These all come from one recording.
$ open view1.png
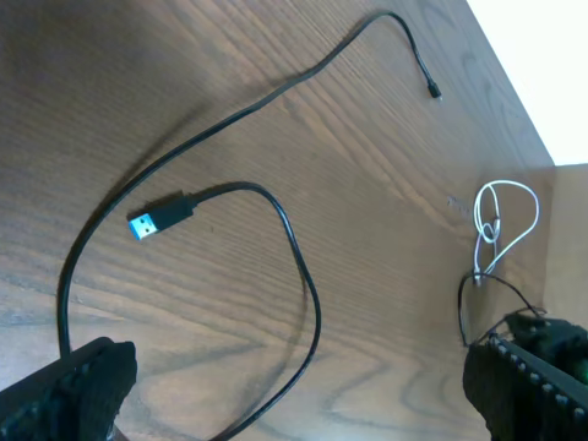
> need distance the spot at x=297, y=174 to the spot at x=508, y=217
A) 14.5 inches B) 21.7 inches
B
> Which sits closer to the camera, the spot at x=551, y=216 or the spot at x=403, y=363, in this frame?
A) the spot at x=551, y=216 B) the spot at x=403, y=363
B
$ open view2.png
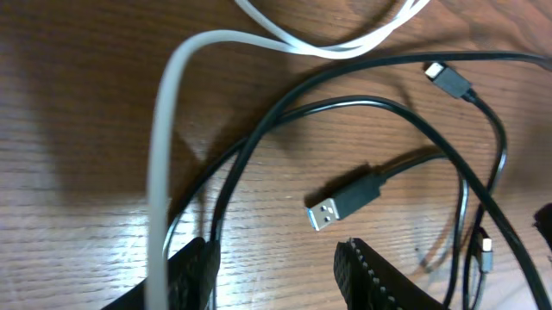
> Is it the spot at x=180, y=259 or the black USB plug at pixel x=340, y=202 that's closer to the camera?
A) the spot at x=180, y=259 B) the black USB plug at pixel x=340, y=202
A
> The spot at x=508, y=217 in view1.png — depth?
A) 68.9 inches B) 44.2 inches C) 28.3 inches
C
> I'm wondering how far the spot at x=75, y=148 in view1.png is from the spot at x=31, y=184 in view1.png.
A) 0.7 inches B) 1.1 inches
B
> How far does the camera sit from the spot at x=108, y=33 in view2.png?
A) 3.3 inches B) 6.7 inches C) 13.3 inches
A
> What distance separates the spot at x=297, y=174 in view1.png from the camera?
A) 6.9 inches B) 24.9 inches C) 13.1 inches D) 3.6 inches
C
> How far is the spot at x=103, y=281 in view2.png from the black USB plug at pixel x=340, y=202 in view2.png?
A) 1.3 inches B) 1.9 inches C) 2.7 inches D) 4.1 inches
D
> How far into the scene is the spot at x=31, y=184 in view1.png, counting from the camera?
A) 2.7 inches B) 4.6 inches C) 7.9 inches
C
